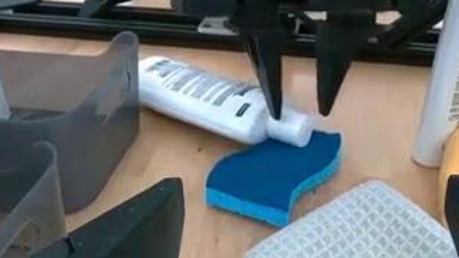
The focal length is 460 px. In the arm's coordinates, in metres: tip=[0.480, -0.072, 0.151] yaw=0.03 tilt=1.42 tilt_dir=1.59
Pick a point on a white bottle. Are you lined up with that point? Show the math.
White bottle: at (213, 99)
Going straight down, the gripper lands: below the picture
Offset right in the picture ~ -0.052 m
Offset up in the picture ~ 0.239 m
Picture right, in the arm's axes = (cos(yaw), sin(yaw)) = (cos(0.03), sin(0.03)) = (1.000, 0.030)
Picture up, in the arm's axes = (-sin(yaw), cos(yaw)) = (-0.030, 1.000)
Move = offset right * picture right + offset up * picture up = -0.052 * (1.000, 0.030) + 0.239 * (-0.030, 1.000) = (-0.059, 0.237) m
New position = tip + move = (0.480, -0.072) + (-0.059, 0.237) = (0.421, 0.165) m
Distance to move = sqrt((-0.059)**2 + 0.237**2) = 0.244 m
Lined up (within 0.02 m)? 0.244 >= 0.02, so no
